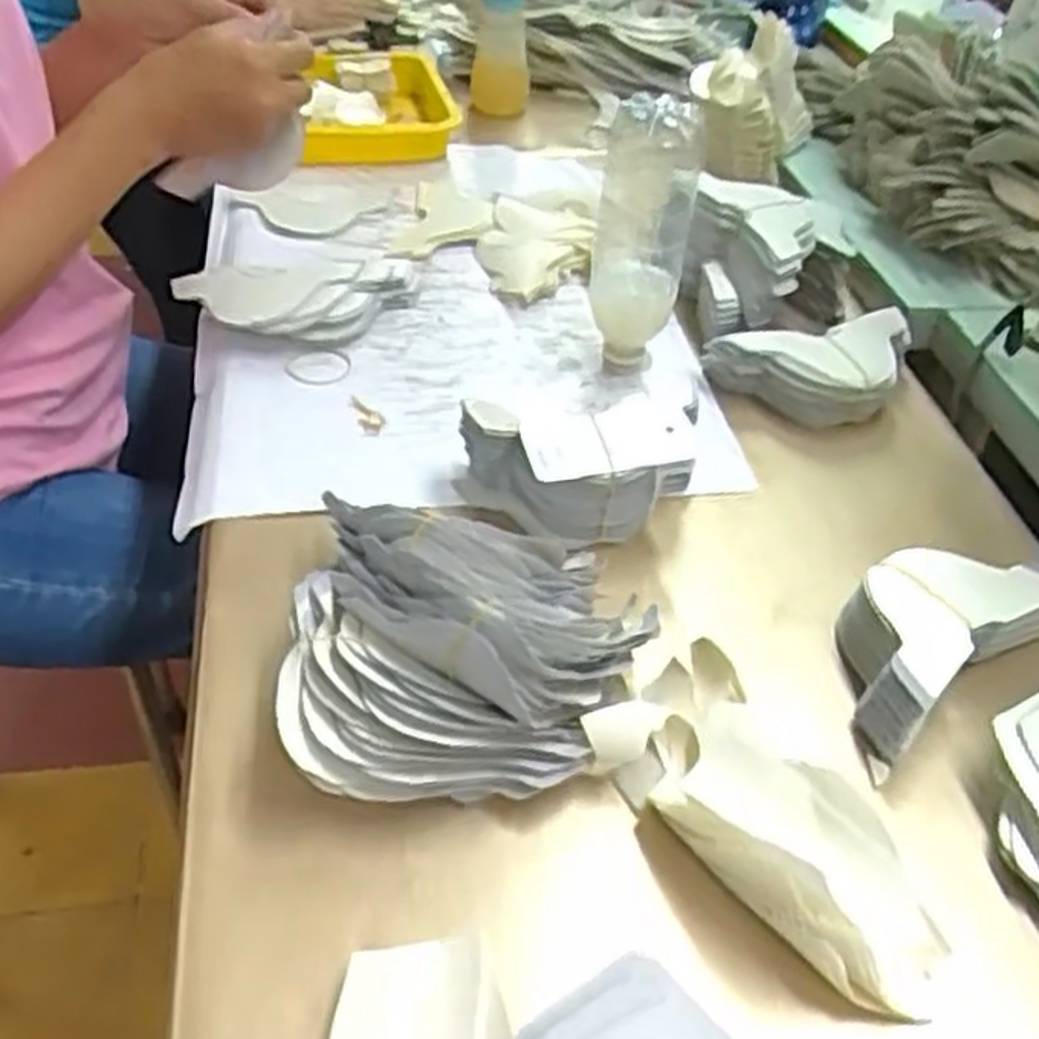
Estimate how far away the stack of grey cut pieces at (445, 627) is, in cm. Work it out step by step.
Opposite edges: (291, 631), (659, 631)
Physical size ≈ 19.2 cm
Apparent size = 659 - 291 = 368 px
Focal length ≈ 1070 px
Distance from the camera = focal length × physical size / apparent size = 1070 × 19.2 / 368 = 55.8 cm
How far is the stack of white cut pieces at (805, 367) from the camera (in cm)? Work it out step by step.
Opposite edges: (706, 376), (909, 342)
Physical size ≈ 15.7 cm
Apparent size = √((909 - 706)² + (376 - 342)²) = 206 px
Distance from the camera = focal length × physical size / apparent size = 1070 × 15.7 / 206 = 81.5 cm
